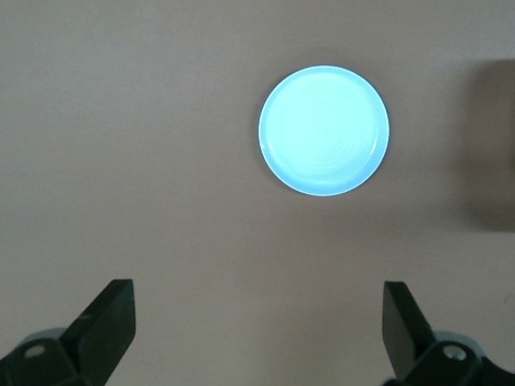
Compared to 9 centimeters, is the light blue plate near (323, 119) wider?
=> yes
